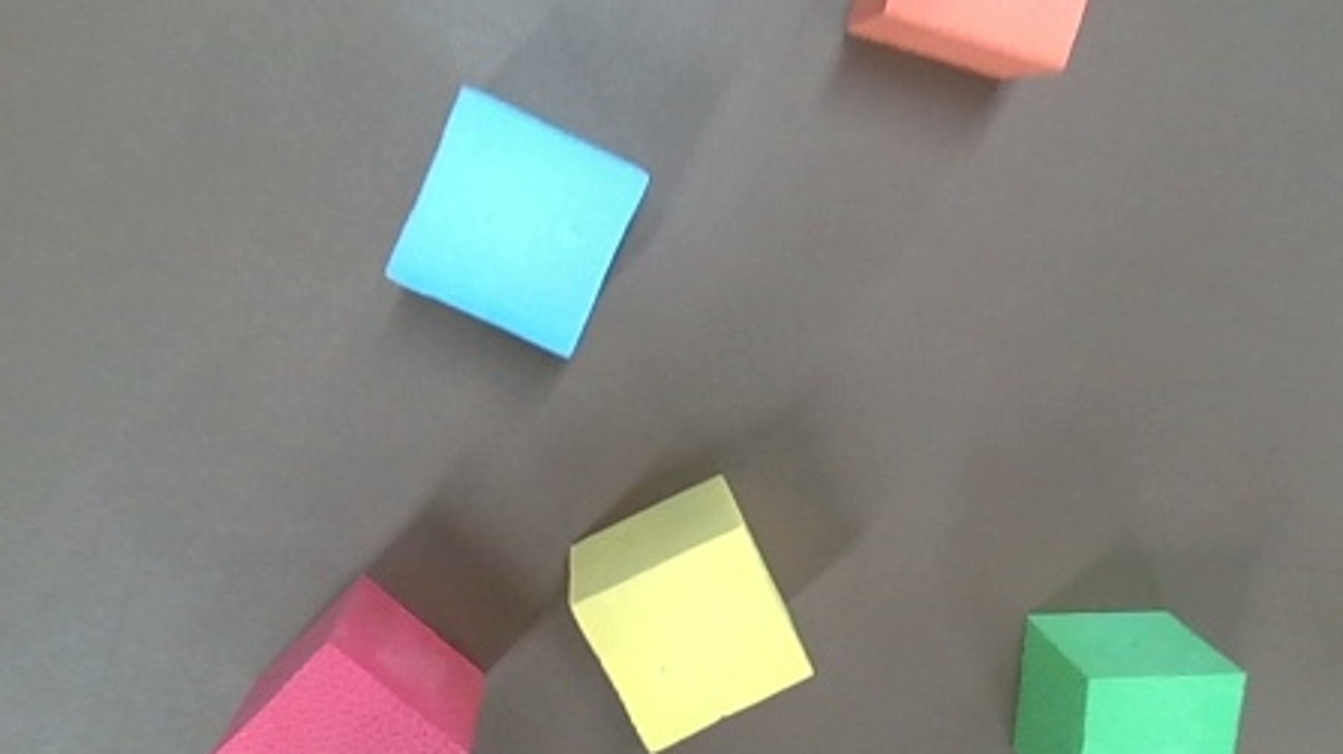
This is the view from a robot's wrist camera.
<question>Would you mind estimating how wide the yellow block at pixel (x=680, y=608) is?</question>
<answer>61 mm</answer>
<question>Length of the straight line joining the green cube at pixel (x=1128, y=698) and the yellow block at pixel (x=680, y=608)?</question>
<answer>165 mm</answer>
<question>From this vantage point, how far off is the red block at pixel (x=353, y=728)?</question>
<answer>371 mm</answer>
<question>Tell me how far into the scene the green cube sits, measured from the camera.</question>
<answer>414 mm</answer>
